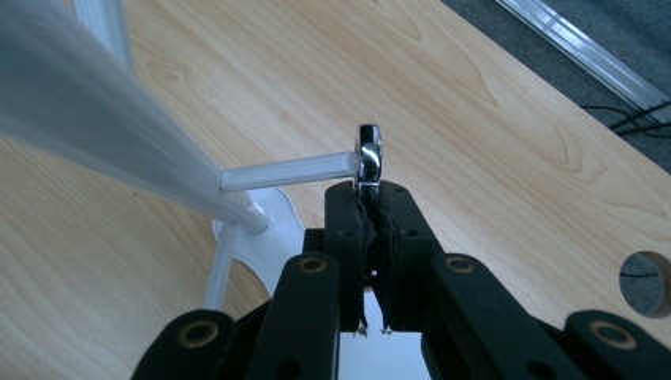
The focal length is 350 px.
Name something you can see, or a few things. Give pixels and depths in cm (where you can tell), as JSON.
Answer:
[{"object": "thin white peg", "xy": [287, 171], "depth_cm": 8.9}, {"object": "small shiny metal ring", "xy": [369, 151]}]

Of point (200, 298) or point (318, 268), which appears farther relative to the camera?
point (200, 298)

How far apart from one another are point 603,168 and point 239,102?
29.2 cm

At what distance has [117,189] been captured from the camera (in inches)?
9.91

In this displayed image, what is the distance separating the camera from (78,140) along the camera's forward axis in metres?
0.060

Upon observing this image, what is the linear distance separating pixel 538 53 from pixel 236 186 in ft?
4.249

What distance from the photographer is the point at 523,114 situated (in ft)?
0.907

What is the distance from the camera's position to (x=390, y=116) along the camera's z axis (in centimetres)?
27.1

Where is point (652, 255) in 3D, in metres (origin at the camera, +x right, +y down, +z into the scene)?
(0.247, 0.051, 0.266)

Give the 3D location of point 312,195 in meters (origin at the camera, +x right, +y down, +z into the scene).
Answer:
(-0.017, 0.004, 0.257)

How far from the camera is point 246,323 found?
0.212 ft

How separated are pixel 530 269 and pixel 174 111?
0.295 meters

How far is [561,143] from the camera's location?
0.897 ft

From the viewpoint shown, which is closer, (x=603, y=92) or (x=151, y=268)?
(x=151, y=268)

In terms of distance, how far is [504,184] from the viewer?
0.869 feet

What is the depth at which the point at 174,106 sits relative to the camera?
0.265 metres

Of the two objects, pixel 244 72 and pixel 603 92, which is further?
pixel 603 92

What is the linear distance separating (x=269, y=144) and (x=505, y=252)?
0.194 meters
